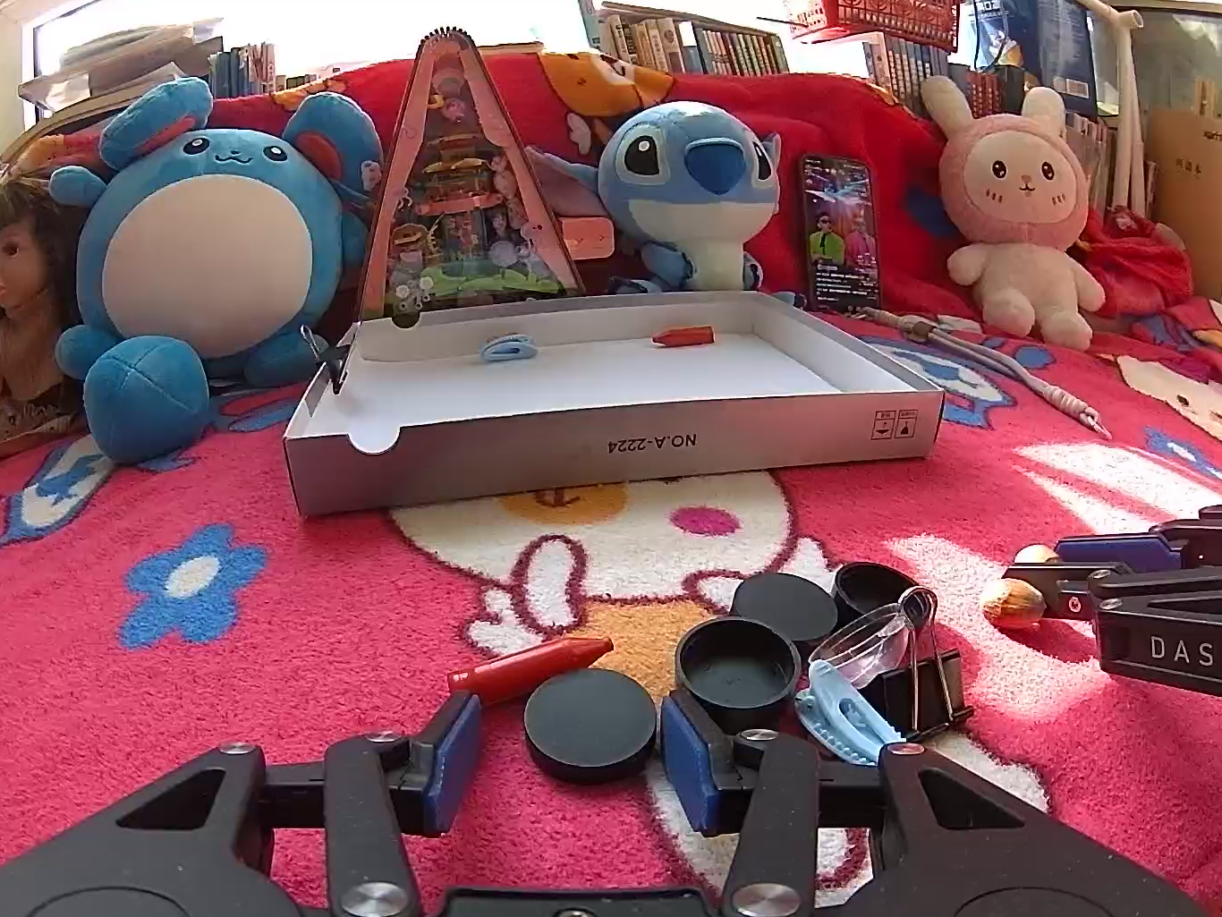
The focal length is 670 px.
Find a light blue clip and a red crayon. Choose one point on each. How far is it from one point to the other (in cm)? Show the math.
Light blue clip: at (508, 349), depth ≈ 42.9 cm
Red crayon: at (683, 337), depth ≈ 44.5 cm
Offset in the image plane ≈ 12.0 cm
Depth offset = 44.5 − 42.9 = 1.6 cm
Straight-line distance = √(offset in the image plane² + depth offset²) = √(12.0² + 1.6²) = 12.1 cm
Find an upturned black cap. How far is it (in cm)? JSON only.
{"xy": [738, 673], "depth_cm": 16.5}
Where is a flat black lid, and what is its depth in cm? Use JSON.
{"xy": [590, 725], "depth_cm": 15.8}
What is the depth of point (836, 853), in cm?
12.9
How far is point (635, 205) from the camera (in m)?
0.45
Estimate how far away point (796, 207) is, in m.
0.55
